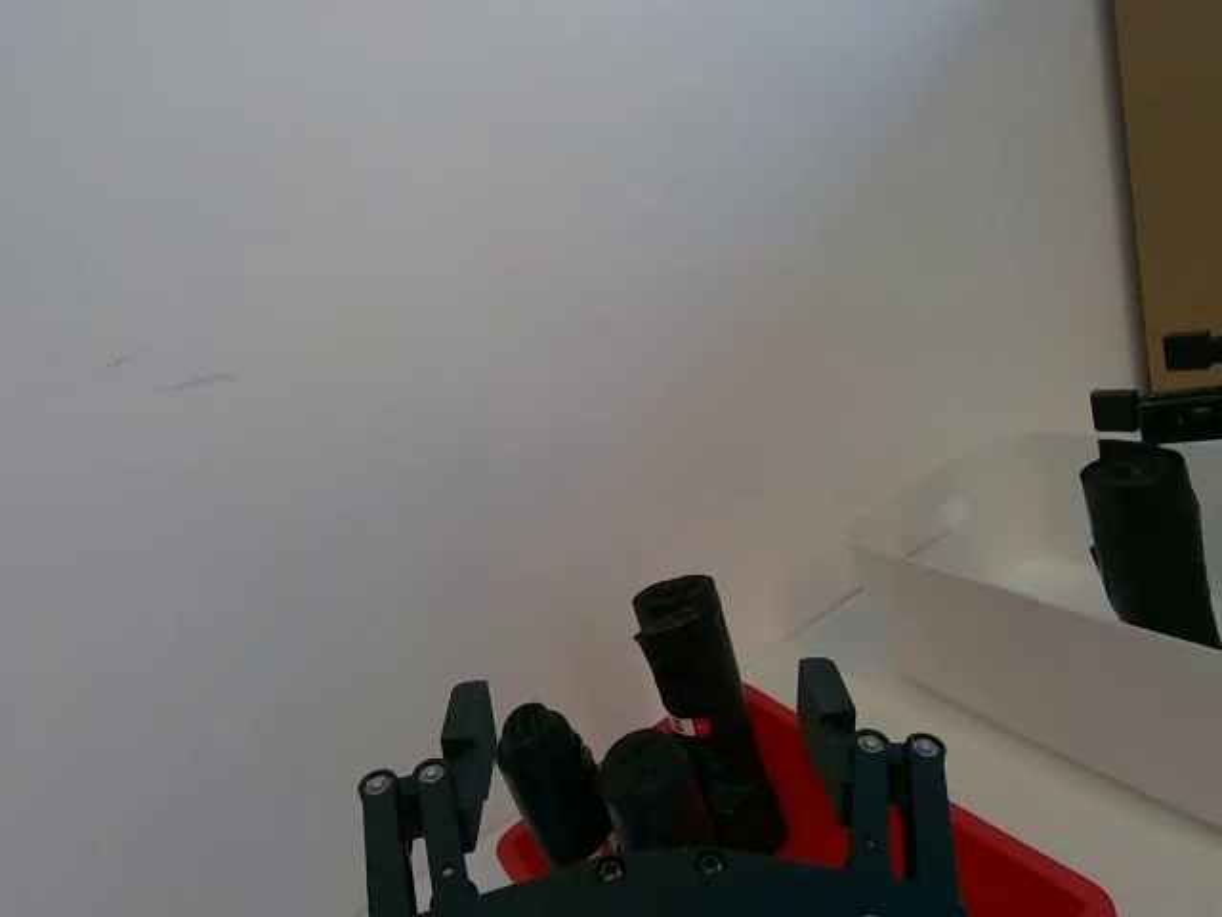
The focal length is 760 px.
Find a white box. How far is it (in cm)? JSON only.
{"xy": [969, 533], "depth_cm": 56.9}
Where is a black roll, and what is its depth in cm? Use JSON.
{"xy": [1142, 507], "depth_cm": 33.6}
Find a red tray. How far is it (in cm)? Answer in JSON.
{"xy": [1007, 879], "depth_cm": 30.6}
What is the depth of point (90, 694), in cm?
40.1
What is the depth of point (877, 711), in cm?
50.6
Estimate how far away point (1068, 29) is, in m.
0.71
